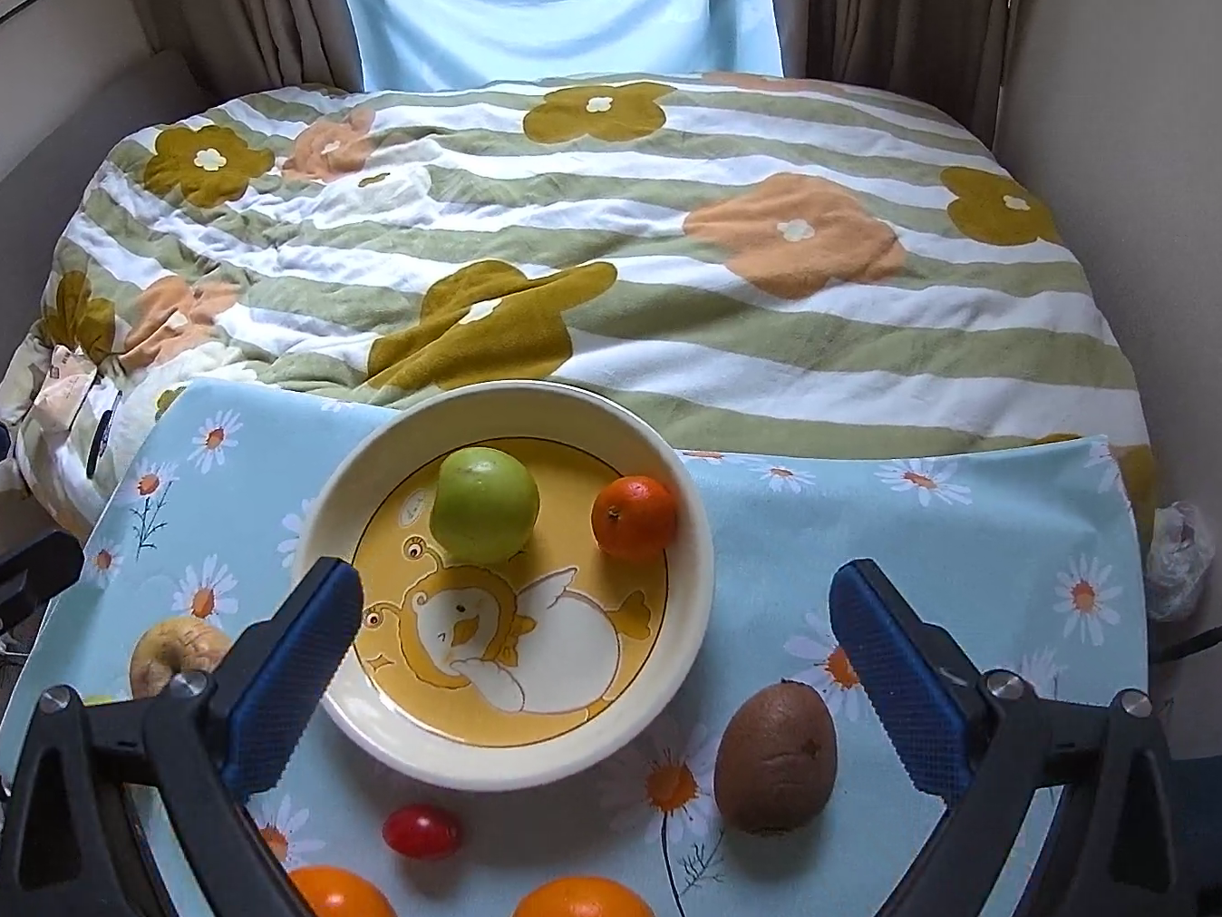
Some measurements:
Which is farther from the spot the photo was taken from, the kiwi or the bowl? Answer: bowl
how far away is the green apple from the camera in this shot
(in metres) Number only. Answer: 0.235
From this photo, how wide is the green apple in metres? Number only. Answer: 0.046
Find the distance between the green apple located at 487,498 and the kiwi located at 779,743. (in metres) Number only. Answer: 0.158
